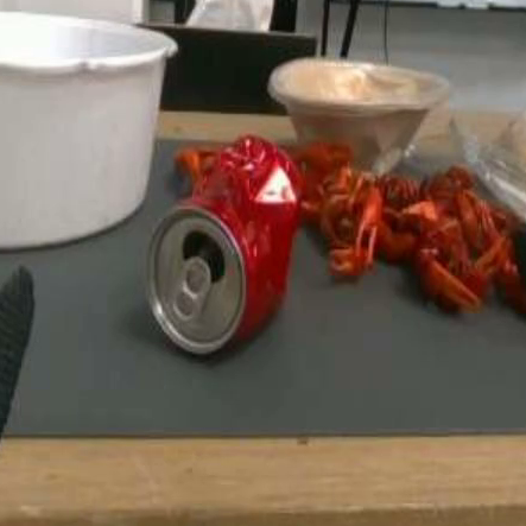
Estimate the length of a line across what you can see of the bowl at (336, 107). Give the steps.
True size ≈ 12.7 cm
Edges: (270, 93), (421, 125)
Size in the image = √((421 − 270)² + (125 − 93)²) = 154 px
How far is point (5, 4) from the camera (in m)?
0.76
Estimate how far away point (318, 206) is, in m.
0.42
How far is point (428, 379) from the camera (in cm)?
27.6
